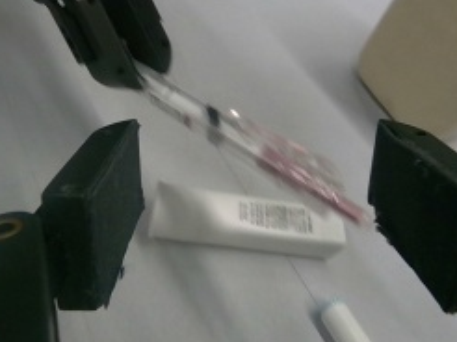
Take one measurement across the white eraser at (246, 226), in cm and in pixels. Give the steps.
Real size ≈ 2.3 cm
Edges: (244, 247), (251, 195)
Size in the image = √((251 - 244)² + (247 - 195)²) = 52 px
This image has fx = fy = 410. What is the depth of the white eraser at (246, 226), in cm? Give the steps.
Depth = focal length × real size / size in the image = 410 × 2.3 / 52 = 18.1 cm
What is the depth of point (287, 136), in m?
0.240
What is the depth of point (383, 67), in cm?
25.6
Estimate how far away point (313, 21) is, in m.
0.316
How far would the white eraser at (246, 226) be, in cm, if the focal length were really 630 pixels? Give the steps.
Depth = focal length × real size / size in the image = 630 × 2.3 / 52 = 27.9 cm
